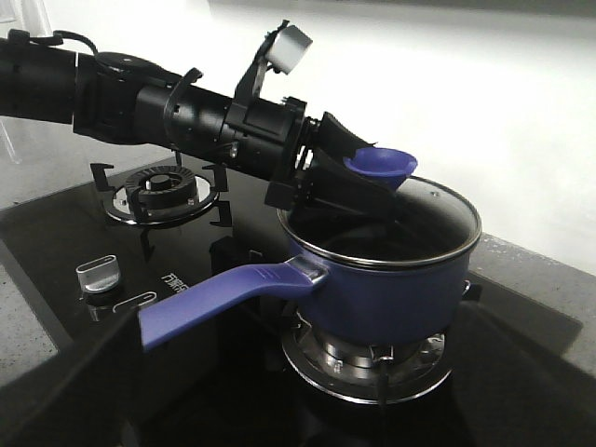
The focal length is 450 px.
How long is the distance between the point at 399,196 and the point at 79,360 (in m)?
0.350

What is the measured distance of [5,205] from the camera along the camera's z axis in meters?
0.737

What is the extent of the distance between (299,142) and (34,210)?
1.825 feet

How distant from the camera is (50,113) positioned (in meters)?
0.334

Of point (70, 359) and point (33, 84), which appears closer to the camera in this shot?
point (70, 359)

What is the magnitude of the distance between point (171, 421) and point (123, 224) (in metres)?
0.357

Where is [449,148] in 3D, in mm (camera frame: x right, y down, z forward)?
(200, -88, 619)

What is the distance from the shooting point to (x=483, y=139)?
1.902 ft

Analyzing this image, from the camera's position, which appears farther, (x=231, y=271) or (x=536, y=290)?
(x=536, y=290)

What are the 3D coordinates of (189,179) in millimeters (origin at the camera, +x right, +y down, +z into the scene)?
(-174, -54, 708)

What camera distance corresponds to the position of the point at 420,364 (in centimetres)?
41.9

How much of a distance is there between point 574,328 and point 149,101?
455 millimetres

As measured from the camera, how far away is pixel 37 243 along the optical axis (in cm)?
63.3

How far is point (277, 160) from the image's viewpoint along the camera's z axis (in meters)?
0.339

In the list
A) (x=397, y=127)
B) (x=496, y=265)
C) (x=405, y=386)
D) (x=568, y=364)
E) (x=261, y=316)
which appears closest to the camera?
(x=568, y=364)

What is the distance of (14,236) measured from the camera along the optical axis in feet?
2.141

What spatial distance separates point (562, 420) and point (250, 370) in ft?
1.282

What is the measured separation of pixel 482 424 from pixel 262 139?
277mm

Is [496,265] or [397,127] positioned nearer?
[496,265]

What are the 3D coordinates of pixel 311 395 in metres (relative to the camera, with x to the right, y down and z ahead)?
(0.009, 0.160, 0.405)

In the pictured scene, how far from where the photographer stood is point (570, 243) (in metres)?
0.554

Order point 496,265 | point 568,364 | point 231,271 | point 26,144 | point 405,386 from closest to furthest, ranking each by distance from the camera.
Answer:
point 568,364
point 231,271
point 405,386
point 496,265
point 26,144

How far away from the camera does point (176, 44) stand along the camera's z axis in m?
1.003
